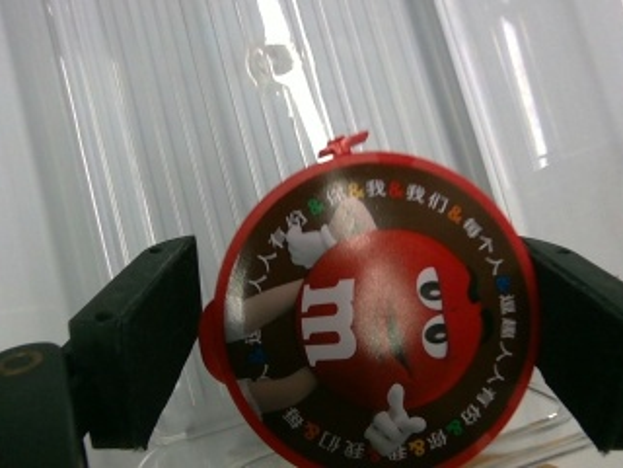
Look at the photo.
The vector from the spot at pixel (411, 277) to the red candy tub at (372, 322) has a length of 10 mm.
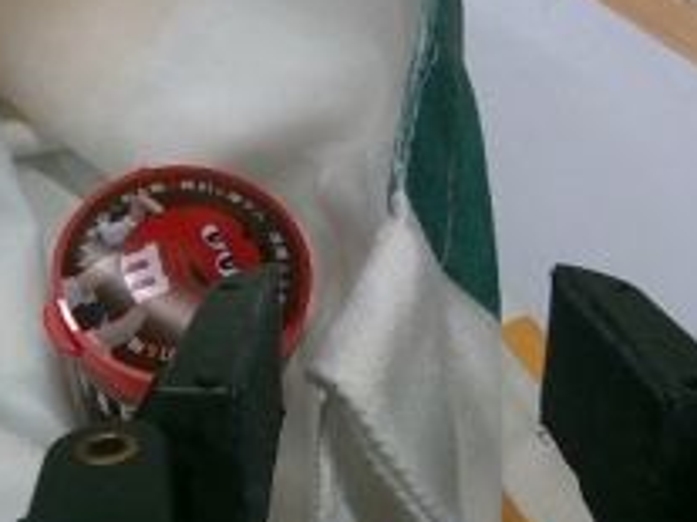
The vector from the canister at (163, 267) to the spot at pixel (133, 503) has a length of 124 mm.
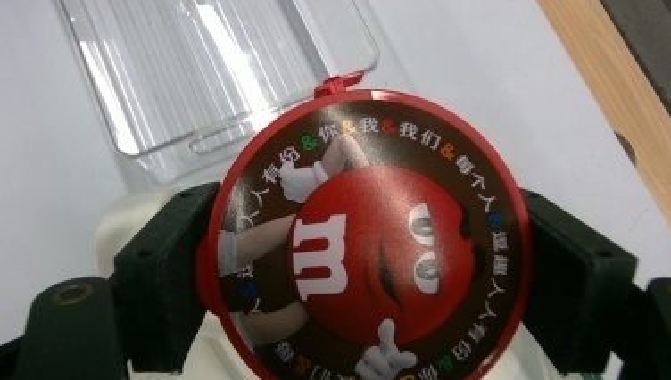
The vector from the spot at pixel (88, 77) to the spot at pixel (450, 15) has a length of 294 mm.
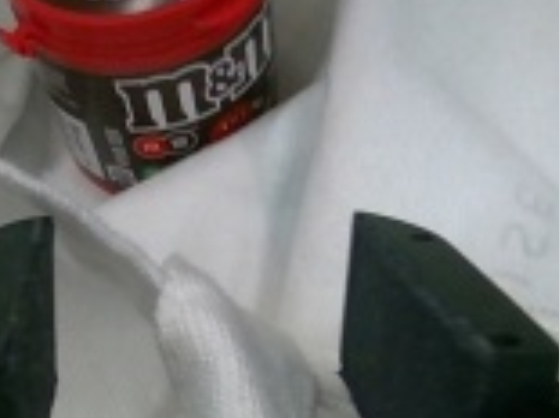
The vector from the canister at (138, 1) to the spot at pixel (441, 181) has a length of 77 mm.
